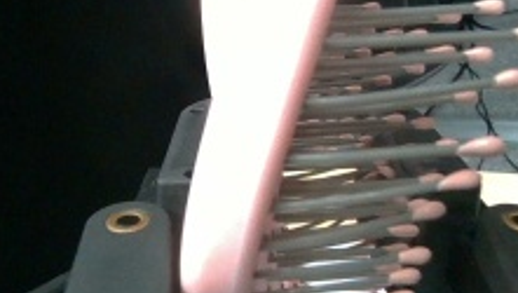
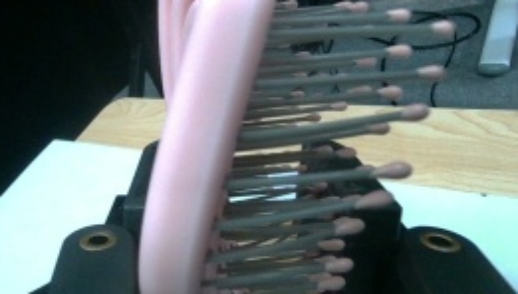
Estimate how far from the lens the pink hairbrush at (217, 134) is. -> 0.056 metres.
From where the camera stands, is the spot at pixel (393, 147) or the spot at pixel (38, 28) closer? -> The spot at pixel (393, 147).
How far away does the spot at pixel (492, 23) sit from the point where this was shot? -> 1.316 metres.
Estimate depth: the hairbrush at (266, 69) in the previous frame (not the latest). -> 0.056 metres.
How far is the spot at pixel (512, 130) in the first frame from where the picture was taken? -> 1.199 metres.
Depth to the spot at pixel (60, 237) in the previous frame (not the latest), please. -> 1.158 metres.
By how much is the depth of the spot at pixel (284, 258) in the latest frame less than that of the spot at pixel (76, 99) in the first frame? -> 1.087 metres.
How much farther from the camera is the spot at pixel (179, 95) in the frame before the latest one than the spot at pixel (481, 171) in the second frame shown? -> 1.086 metres.
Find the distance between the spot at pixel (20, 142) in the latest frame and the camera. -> 1.080 metres.
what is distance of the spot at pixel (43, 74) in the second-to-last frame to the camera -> 1.099 metres.
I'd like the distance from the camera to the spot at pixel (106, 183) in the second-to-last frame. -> 1.239 metres.
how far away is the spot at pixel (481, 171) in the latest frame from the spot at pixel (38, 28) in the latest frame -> 1.128 metres.
